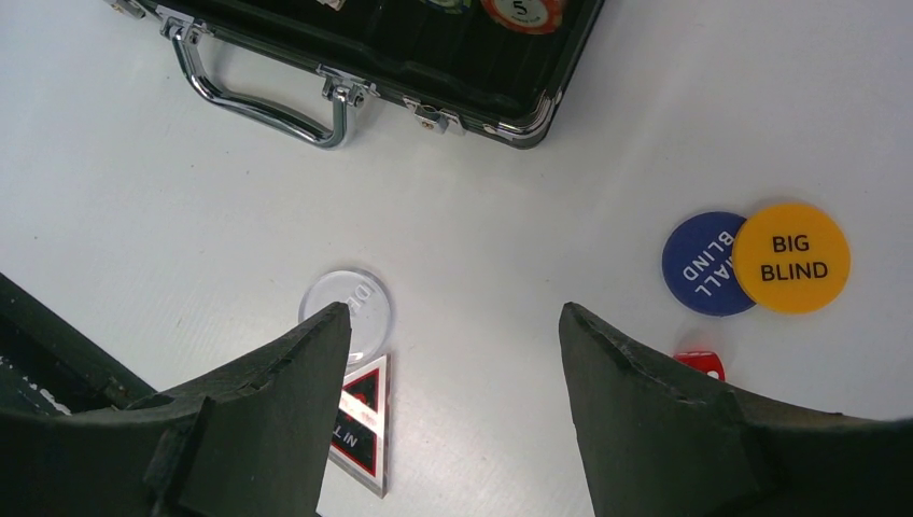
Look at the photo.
Left or right: which way must the jaws travel to line up with the blue small blind token?
A. right
B. left
Answer: A
Left or right: which way must the jaws travel to line up with the silver handle?
A. left
B. right
Answer: A
Along the gripper's pointing direction, how far is the fingertip plane from the silver handle?
A. 12 centimetres
B. 24 centimetres
Answer: A
What's the forward offset of the blue small blind token from the fingertips along the tool axis?
A. 8 centimetres
B. 5 centimetres
C. 14 centimetres
D. 25 centimetres
Answer: B
